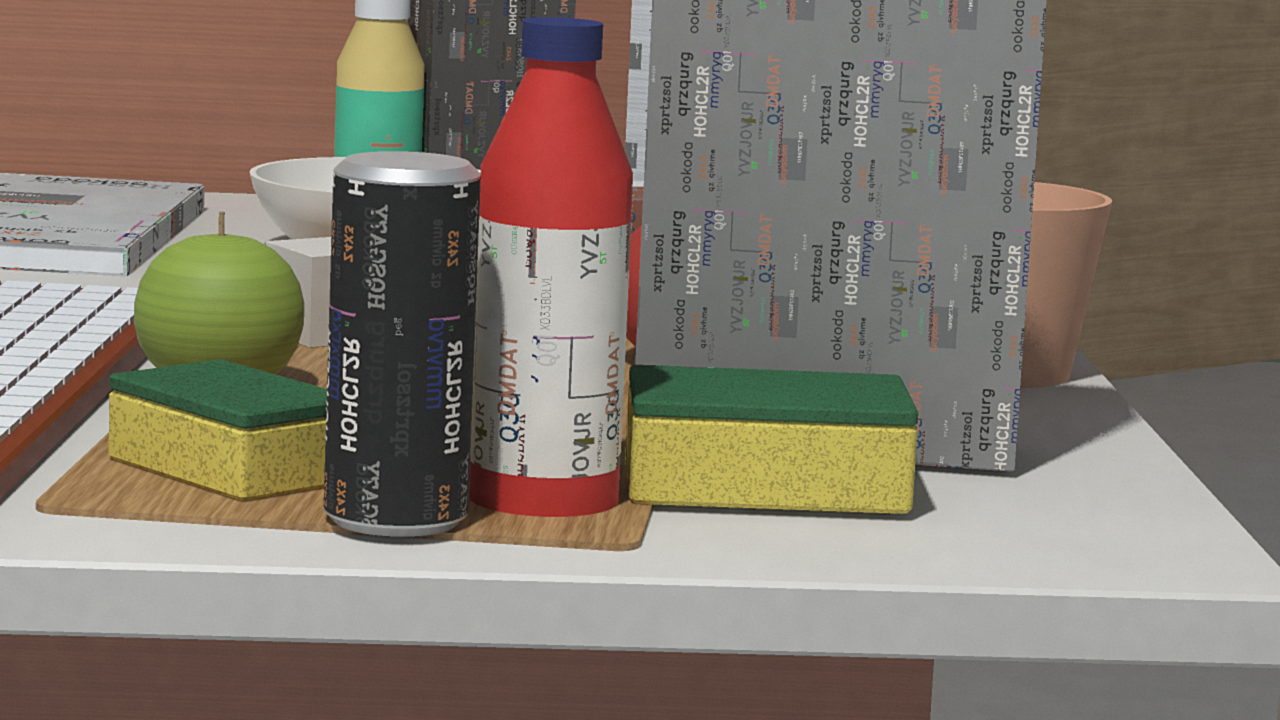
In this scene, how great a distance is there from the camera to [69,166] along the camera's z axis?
83.38 inches

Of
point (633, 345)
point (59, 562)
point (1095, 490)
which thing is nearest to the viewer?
point (59, 562)

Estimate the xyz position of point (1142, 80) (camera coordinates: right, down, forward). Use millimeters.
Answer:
(846, -470, 6001)

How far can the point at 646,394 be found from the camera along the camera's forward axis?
4.457 feet

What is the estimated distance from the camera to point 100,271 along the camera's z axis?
1.791m

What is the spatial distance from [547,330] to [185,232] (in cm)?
64.8

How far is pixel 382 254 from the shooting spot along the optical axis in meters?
1.266

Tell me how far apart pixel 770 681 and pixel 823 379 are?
830 mm

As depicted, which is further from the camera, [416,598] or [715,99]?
[715,99]

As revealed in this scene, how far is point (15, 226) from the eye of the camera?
182.8cm

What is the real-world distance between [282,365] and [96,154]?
643 mm

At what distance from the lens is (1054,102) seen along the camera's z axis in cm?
588.3

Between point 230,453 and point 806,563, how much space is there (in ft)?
0.722

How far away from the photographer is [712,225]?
1433 millimetres

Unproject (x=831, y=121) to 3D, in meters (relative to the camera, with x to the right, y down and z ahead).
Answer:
(0.076, -0.095, 1.419)

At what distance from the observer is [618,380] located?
1337 millimetres

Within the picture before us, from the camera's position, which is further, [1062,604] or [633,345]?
[633,345]

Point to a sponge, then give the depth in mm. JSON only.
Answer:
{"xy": [220, 428], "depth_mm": 1333}
